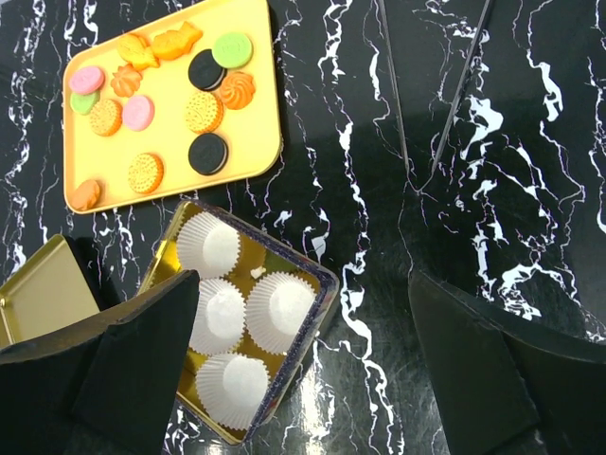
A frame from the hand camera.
Q1. Does the cookies lie within pixel columns 0 to width / 2?
A1. yes

Q2. If the cookies switched sides relative to the gripper, would it end up on the camera's right?
A2. yes

